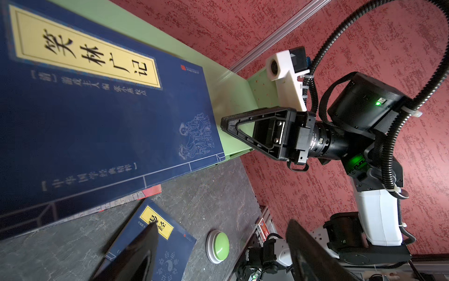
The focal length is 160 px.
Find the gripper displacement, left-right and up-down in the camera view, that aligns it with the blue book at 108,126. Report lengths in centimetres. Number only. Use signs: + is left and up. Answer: (8.3, 4.4)
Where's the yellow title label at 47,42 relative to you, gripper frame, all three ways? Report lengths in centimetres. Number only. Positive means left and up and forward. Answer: (11.2, 9.4, 5.4)
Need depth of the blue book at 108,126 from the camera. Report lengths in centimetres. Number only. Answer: 11.4
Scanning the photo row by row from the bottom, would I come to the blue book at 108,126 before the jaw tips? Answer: no
